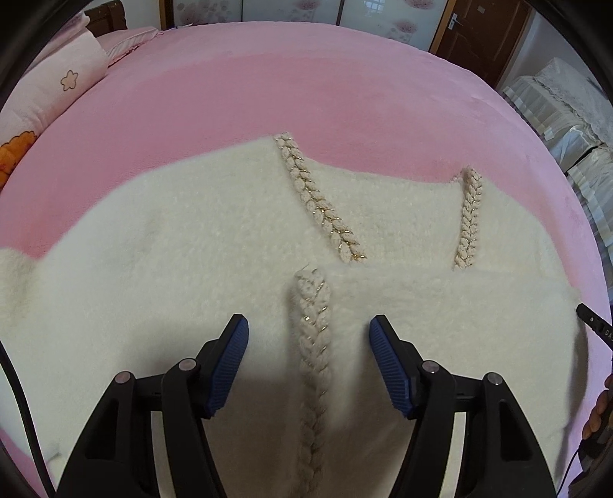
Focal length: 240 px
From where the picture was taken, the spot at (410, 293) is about twelve centimetres away.
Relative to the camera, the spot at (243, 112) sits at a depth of twenty centimetres.
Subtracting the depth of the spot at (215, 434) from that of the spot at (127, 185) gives five centimetres.
